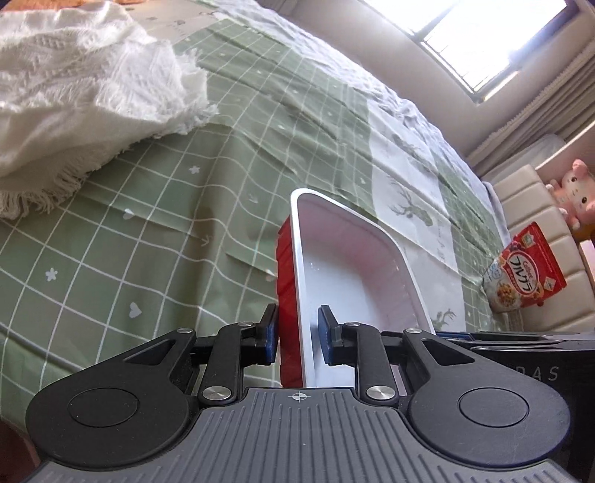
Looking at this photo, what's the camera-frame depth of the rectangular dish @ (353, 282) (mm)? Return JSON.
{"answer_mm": 197}
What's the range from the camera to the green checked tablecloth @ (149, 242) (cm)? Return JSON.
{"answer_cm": 26.8}
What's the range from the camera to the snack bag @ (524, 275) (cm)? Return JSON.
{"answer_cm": 60.7}
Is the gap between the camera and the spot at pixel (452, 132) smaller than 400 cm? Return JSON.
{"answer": true}
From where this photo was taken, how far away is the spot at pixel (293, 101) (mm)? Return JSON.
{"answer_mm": 547}
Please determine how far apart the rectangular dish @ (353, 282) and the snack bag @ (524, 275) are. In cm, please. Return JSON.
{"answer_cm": 74.5}
